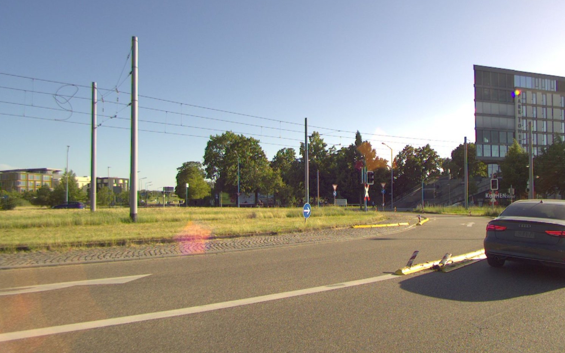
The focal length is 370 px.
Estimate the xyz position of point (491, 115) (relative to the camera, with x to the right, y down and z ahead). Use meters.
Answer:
(44.81, -12.64, 77.29)

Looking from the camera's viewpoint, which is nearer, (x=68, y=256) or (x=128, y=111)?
(x=68, y=256)

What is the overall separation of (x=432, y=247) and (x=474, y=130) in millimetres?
76560

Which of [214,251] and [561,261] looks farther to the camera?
[214,251]

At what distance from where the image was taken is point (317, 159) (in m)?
65.6

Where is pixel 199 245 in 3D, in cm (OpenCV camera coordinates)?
(-211, 171, 961)

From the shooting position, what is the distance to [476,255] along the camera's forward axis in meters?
6.69

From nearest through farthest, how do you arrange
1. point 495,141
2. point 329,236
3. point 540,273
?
point 540,273 → point 329,236 → point 495,141

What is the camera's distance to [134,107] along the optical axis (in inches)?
721

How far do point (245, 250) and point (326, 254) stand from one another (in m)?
2.07

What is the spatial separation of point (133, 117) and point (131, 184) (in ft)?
10.1

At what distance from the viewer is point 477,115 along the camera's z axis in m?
76.4

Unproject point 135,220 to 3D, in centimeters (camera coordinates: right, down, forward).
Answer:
(-650, 190, 1687)

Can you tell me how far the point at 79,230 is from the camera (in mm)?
12123

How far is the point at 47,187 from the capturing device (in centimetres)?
7060

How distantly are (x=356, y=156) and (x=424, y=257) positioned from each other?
52369 millimetres

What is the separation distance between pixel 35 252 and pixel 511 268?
10031 mm

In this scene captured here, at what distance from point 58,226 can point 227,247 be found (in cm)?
809

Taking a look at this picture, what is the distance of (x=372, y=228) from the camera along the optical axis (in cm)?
1409

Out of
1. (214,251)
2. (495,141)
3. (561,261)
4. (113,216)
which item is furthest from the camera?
(495,141)

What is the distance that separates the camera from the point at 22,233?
1125cm

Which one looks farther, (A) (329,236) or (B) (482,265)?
(A) (329,236)

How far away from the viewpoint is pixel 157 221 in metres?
16.2
